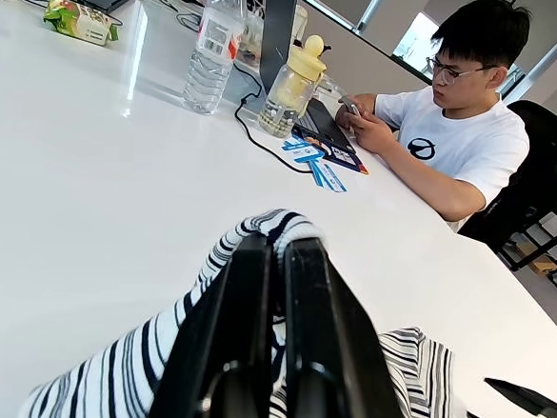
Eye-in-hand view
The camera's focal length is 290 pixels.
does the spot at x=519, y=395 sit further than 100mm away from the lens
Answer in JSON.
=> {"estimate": true}
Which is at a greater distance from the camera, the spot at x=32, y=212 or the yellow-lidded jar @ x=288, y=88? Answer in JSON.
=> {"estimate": "yellow-lidded jar @ x=288, y=88"}
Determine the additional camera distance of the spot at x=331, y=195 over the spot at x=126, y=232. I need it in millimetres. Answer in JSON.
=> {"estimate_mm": 251}
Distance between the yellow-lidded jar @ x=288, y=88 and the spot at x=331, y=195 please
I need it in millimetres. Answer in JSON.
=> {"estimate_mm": 223}
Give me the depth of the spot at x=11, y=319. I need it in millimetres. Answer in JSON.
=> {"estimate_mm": 193}
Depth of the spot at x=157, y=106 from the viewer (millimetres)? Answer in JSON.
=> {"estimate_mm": 472}
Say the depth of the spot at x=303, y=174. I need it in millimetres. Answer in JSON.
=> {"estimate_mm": 538}
